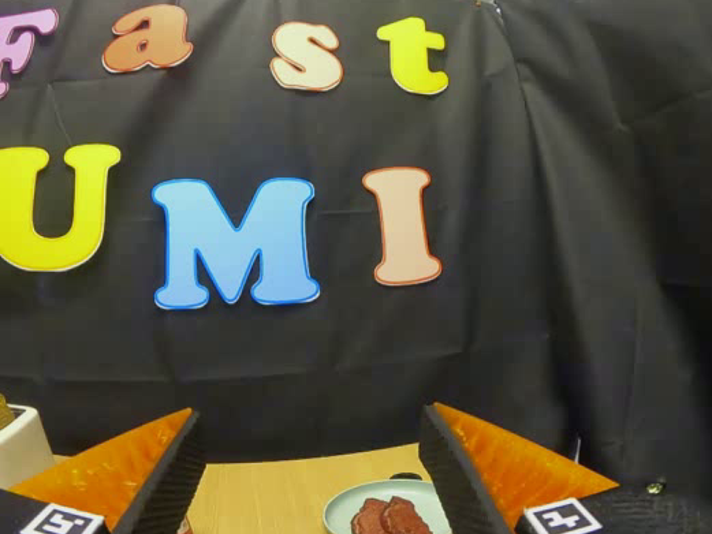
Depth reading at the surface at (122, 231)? Roughly 33.0 in.
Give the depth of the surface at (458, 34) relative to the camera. Roughly 44.4 in.
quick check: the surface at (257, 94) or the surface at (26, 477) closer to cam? The surface at (26, 477).
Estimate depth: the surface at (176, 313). Roughly 33.6 in.
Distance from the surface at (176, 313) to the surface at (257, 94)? Roughly 23.6 in.
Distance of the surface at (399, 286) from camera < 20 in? No.
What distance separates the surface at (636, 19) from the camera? Roughly 28.6 in.
